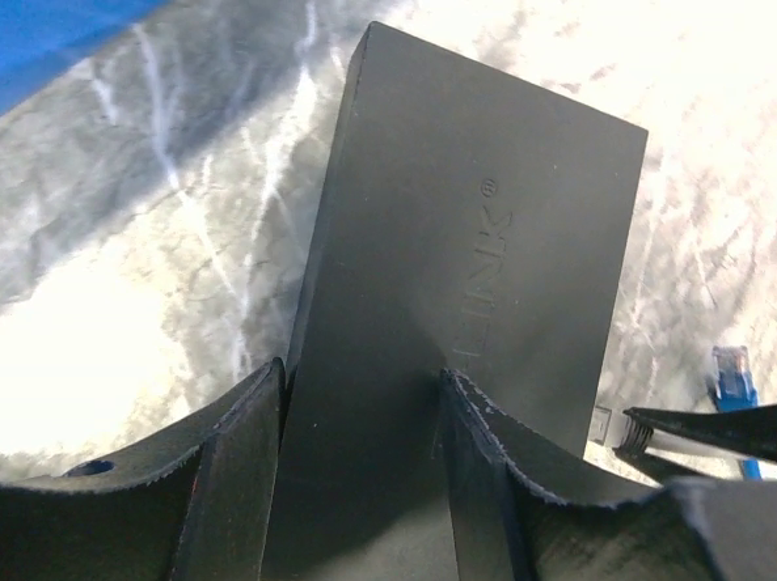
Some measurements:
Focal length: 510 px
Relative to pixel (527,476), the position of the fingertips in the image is higher.
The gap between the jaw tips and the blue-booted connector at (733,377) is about 162 mm.
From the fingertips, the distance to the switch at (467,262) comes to 45 mm.
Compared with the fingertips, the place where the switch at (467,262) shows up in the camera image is higher.
